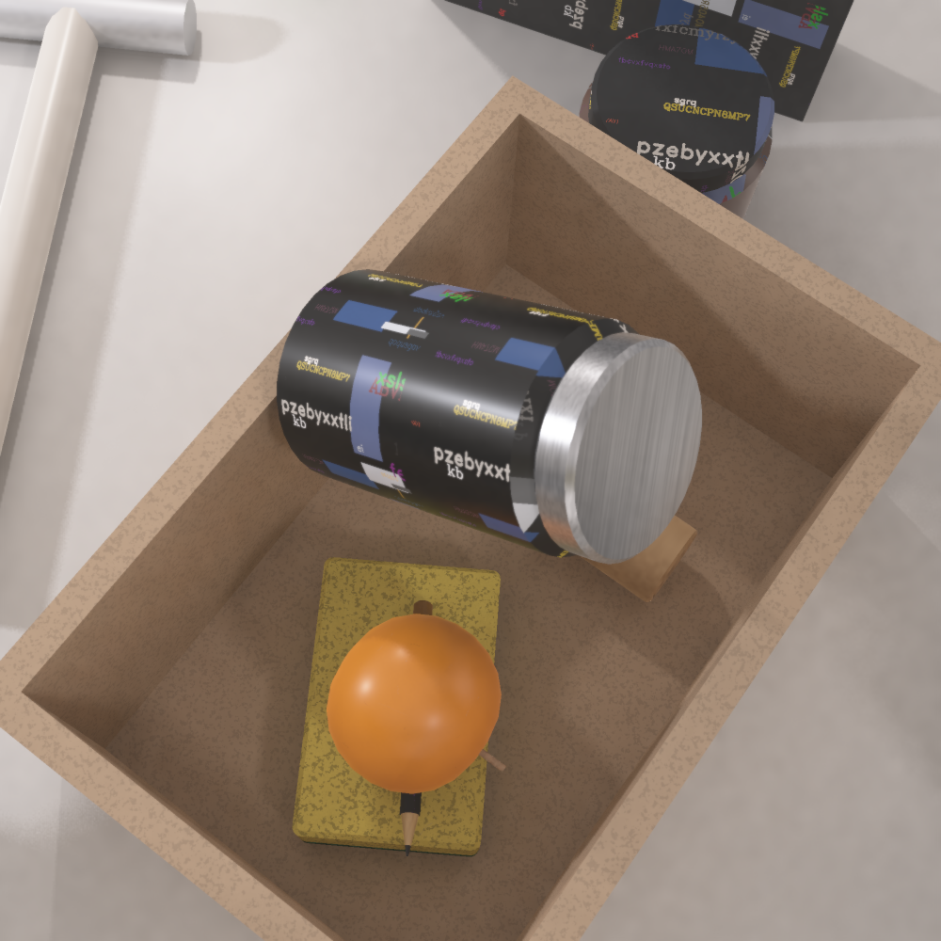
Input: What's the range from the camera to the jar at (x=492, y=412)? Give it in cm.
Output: approximately 40.2 cm
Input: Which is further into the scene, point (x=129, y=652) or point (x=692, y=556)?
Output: point (x=692, y=556)
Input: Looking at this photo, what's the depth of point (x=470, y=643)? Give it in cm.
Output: approximately 47.0 cm
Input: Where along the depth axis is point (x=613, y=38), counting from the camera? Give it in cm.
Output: approximately 65.9 cm
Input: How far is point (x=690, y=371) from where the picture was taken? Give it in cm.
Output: approximately 42.3 cm
